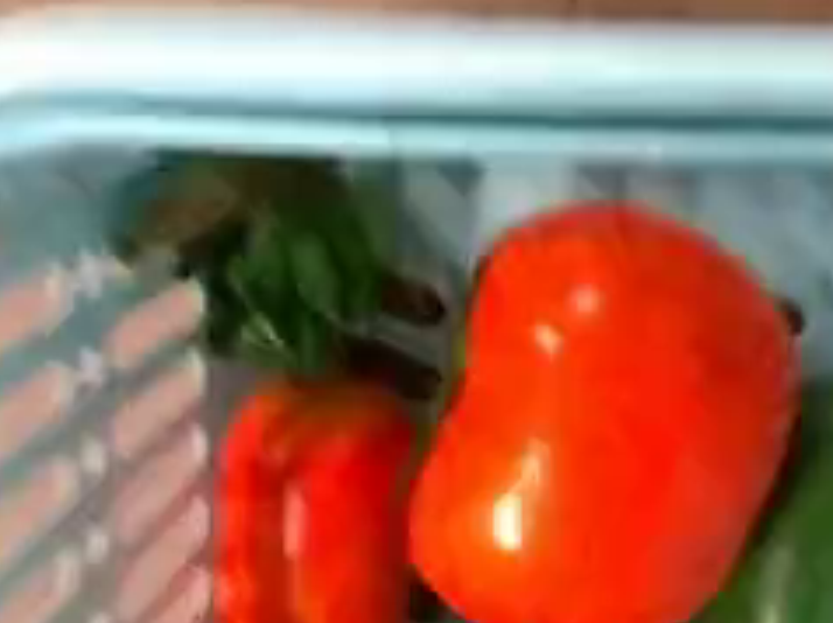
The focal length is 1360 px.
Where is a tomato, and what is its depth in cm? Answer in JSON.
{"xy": [610, 446], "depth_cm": 23.4}
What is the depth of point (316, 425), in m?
0.284
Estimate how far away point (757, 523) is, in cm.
28.3
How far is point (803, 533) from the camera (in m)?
0.281
